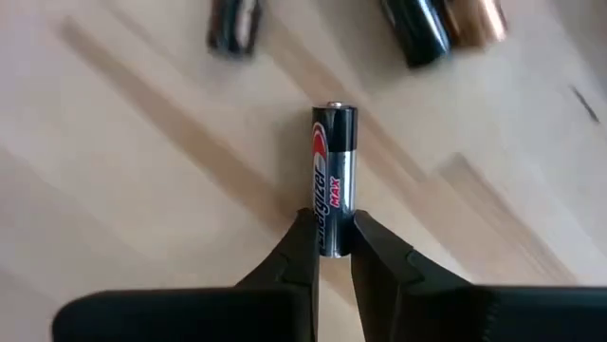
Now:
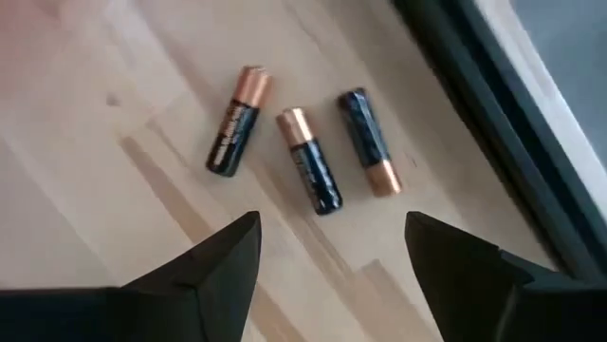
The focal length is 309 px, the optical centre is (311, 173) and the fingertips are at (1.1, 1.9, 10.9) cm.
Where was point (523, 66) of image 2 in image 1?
out of view
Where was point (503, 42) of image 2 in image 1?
out of view
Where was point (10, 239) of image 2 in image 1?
out of view
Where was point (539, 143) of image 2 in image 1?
out of view
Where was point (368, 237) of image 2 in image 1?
[447, 121]
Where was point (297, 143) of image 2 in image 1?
out of view
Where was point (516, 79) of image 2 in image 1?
out of view
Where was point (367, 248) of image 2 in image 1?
[445, 138]
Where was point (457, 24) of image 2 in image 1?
out of view
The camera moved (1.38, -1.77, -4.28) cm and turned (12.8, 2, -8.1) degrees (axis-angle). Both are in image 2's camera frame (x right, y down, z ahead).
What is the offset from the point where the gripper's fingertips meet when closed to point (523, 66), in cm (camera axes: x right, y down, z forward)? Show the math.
In image 1: out of view, so can't triangulate
Depth by eye ≈ 12.5 cm
Right of the camera = (x - centre x) * depth / focal length = (523 - 311) * 12.5 / 309 = 8.6 cm
Down from the camera = (y - centre y) * depth / focal length = (66 - 173) * 12.5 / 309 = -4.3 cm
From the fingertips = (right, down, depth) - fingertips = (8.6, -4.3, 12.5) - (1.1, 1.9, 10.9) = (7.5, -6.2, 1.6) cm
Is that point where the fingertips would close? no
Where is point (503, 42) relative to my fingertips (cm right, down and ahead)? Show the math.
In image 1: out of view, so can't triangulate
Depth by eye ≈ 12.3 cm
Right of the camera = (x - centre x) * depth / focal length = (503 - 311) * 12.3 / 309 = 7.6 cm
Down from the camera = (y - centre y) * depth / focal length = (42 - 173) * 12.3 / 309 = -5.2 cm
From the fingertips = (right, down, depth) - fingertips = (7.6, -5.2, 12.3) - (1.1, 1.9, 10.9) = (6.5, -7.1, 1.4) cm
Is that point where the fingertips would close? no
